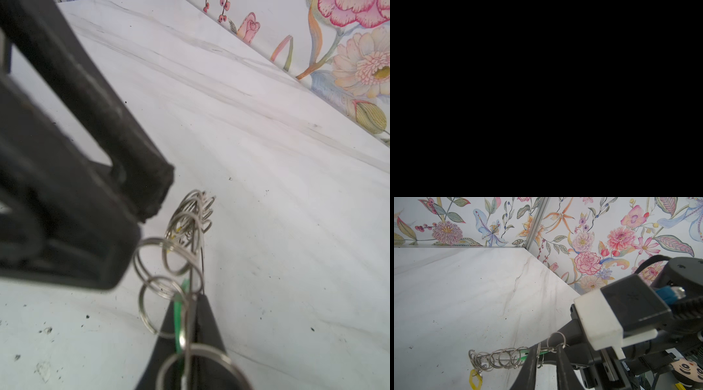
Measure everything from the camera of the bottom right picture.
Which ways, and how much each, should the gripper shift so its fingertips land on the yellow tag located at (475, 380)? Left: 12.4 centimeters, down: 12.9 centimeters, forward: 4.5 centimeters
